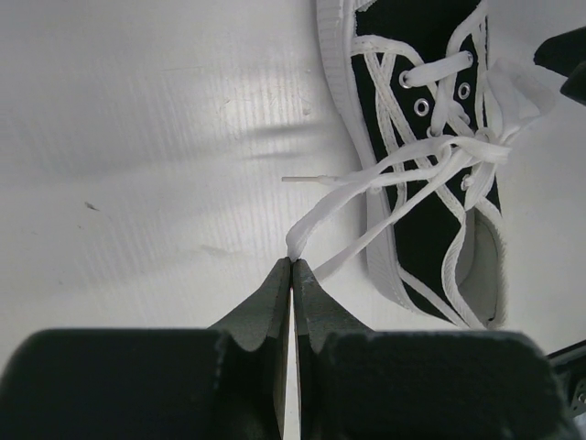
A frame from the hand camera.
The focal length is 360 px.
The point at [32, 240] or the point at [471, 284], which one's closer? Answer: The point at [32, 240]
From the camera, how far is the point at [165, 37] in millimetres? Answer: 179 millimeters
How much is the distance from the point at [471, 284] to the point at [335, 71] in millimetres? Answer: 165 millimeters
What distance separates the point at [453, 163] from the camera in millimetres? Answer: 168 millimeters
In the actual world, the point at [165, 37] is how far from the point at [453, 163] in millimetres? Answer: 155 millimeters
